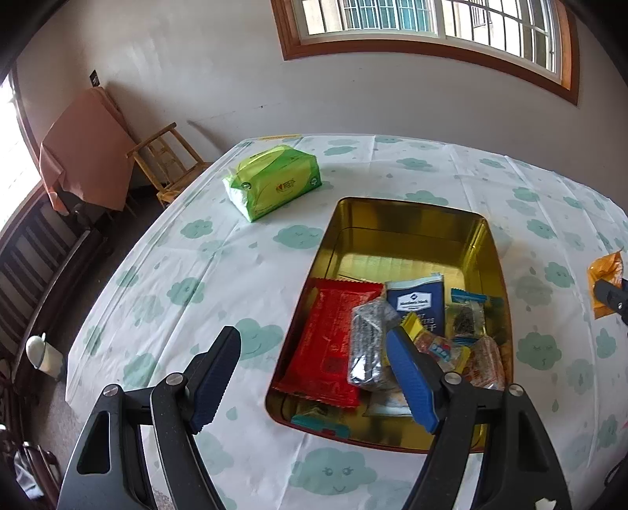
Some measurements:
Find the depth of the tin at [487, 251]. (in centimeters)
20.6 cm.
I'd like to know how much farther the spot at [382, 169] is than the red packet at [334, 345] from where the camera is. (in centimeters)
21.6 cm.
I wonder if the spot at [373, 92] is further away from the camera than the spot at [167, 162].
No.
Give me the depth of the spot at [440, 261]. (in centimeters)
24.9 cm.
Quick sanity check: the spot at [130, 165] more than 80 cm out from the camera?
Yes.
distance from camera to the spot at [511, 283] in centimeters?
21.1 cm.
Give the depth of the spot at [184, 193] relative to the camera. (in centimeters)
45.8 cm.
Between the tin at [487, 251] and the red packet at [334, 345], what's the distance in centimeters?
18.6 cm.
